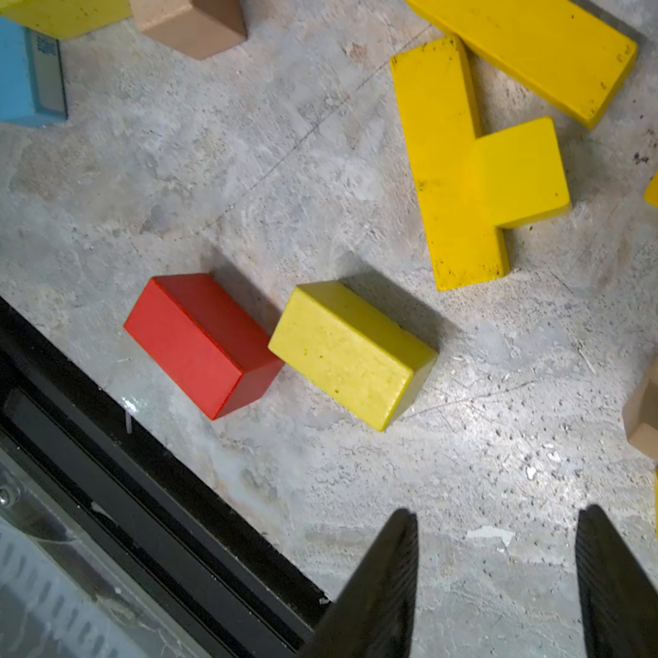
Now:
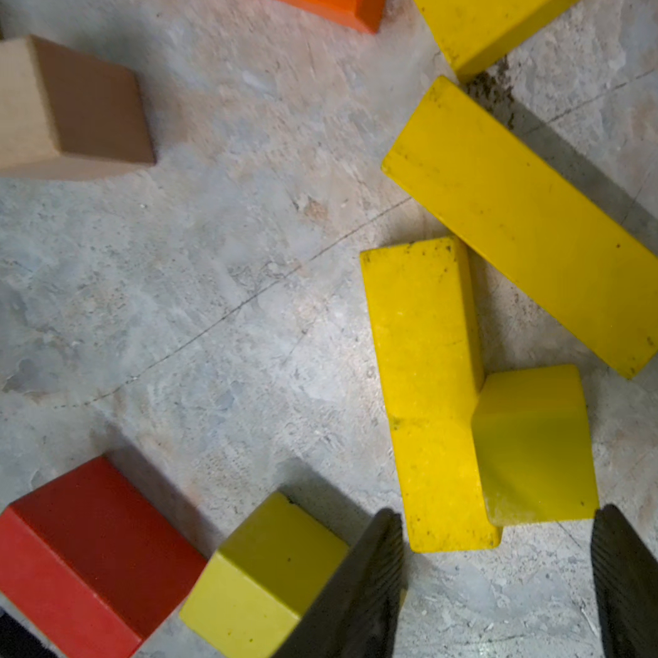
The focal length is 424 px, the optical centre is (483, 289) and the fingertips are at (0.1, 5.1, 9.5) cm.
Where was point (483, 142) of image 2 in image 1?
out of view
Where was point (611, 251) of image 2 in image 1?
[568, 21]
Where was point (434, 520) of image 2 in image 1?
[453, 260]
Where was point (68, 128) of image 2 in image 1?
out of view
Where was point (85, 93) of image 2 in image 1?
out of view
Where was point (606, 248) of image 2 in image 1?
[563, 20]
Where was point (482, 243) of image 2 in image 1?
[475, 34]
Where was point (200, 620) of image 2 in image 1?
[283, 347]
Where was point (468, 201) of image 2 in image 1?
[463, 4]
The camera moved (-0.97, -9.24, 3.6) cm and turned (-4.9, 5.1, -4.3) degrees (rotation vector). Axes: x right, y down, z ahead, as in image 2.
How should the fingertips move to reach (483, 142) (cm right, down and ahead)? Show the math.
Same point in image 1: out of view, so can't triangulate
Depth: about 11.1 cm
Right of the camera: about 0.0 cm
Down from the camera: about -3.6 cm
From the fingertips = (right, down, depth) - fingertips = (0.0, -3.6, 11.1) - (0.1, 5.1, 9.5) = (-0.1, -8.7, 1.6) cm
Would closing now pinch that exact spot? no
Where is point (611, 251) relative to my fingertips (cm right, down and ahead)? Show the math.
Same point in image 1: (568, 21)
Lens distortion: small, but non-square pixels can throw off triangulation
Depth: about 11.3 cm
Right of the camera = (x - centre x) * depth / focal length = (611 - 483) * 11.3 / 424 = 3.4 cm
Down from the camera = (y - centre y) * depth / focal length = (251 - 289) * 11.3 / 424 = -1.0 cm
From the fingertips = (right, down, depth) - fingertips = (3.4, -1.0, 11.3) - (0.1, 5.1, 9.5) = (3.3, -6.1, 1.8) cm
Would closing now pinch that exact spot? no
